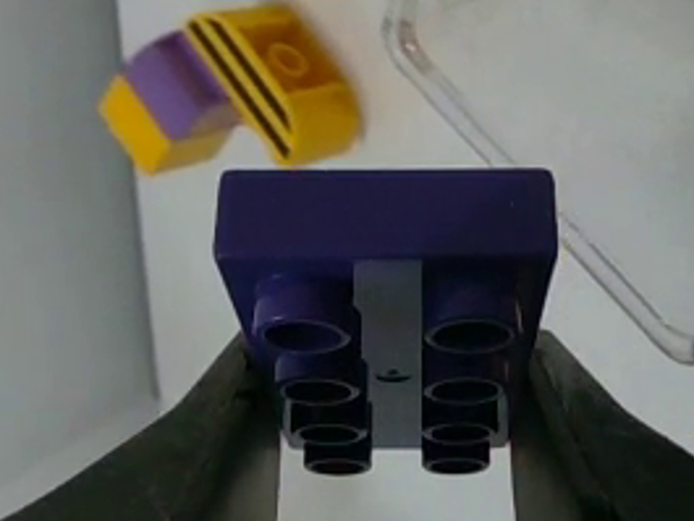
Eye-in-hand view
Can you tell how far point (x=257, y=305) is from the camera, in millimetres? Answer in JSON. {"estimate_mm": 111}
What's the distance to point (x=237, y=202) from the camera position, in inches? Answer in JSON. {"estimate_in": 4.2}
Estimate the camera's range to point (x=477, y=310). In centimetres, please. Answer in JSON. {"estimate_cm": 10.5}
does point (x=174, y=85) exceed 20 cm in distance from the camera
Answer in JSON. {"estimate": true}
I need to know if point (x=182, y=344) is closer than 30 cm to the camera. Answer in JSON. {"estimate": false}
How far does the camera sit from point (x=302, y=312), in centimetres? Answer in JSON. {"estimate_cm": 10.7}
